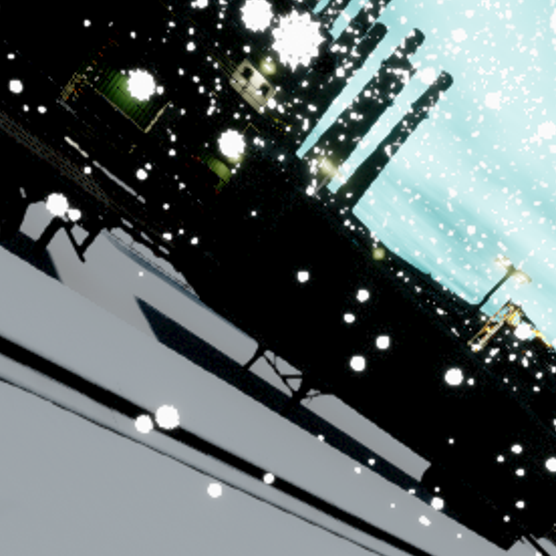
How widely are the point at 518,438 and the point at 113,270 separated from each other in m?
11.9

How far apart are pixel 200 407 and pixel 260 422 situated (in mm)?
2035

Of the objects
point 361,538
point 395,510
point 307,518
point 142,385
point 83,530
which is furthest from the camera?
point 395,510

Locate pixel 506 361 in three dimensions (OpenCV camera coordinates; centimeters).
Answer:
(2206, 852, 6306)

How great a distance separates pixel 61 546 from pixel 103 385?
107 inches

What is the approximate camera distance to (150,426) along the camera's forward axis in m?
3.98

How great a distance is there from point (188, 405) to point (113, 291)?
5.47m

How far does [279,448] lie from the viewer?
1012 cm

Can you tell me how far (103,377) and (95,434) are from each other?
86 cm

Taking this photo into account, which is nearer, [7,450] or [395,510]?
[7,450]

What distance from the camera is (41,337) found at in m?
6.99

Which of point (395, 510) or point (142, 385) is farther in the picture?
point (395, 510)

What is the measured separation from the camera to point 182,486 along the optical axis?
6.89 meters

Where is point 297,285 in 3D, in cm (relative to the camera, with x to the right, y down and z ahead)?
(35, 23, 1294)

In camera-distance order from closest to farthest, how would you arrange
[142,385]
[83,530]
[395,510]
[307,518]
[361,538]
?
1. [83,530]
2. [142,385]
3. [307,518]
4. [361,538]
5. [395,510]

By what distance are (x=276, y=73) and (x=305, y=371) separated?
34362 millimetres

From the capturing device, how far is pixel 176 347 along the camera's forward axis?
13.1 metres

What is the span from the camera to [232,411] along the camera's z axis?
10000mm

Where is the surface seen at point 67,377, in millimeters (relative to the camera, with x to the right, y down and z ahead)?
(-2290, 1107, 6799)

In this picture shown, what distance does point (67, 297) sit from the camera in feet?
29.5

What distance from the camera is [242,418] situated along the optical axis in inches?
399

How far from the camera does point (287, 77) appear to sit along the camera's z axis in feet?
147

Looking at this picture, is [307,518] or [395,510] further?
[395,510]
